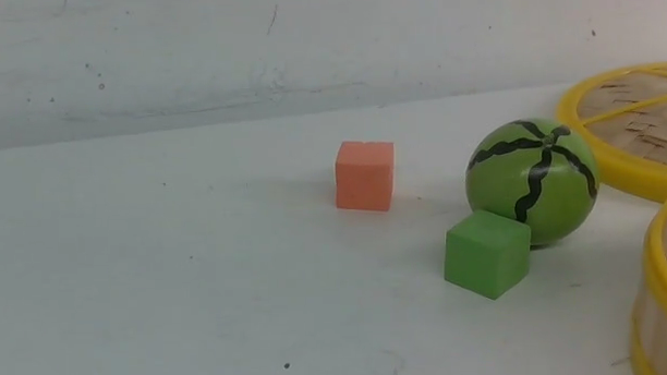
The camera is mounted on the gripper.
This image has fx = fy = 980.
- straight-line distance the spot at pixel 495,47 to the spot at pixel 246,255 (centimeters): 35.3
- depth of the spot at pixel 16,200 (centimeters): 69.2
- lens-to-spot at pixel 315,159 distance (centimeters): 74.2
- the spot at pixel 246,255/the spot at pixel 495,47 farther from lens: spot at pixel 495,47
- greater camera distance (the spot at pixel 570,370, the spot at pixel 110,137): spot at pixel 110,137
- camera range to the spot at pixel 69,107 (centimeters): 80.3
